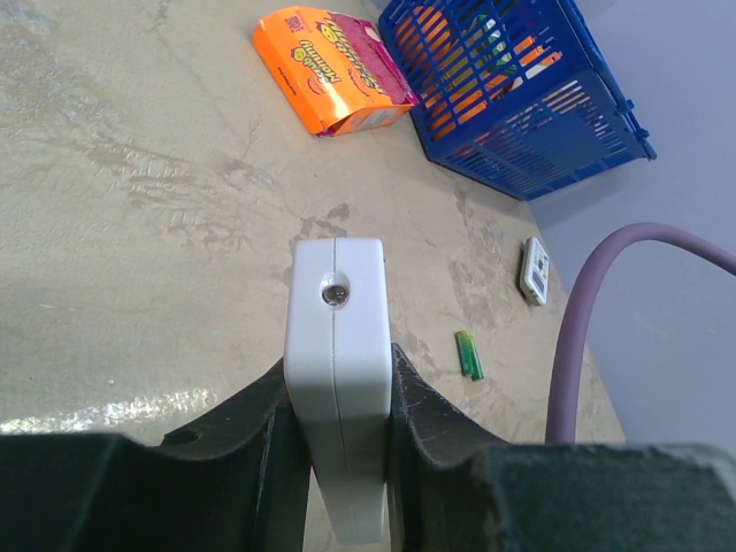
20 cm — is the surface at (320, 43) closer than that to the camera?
No.
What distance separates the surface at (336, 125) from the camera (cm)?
39.9
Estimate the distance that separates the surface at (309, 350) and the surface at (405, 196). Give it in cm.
40.3
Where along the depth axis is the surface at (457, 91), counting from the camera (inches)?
20.4
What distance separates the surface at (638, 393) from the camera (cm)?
73.2
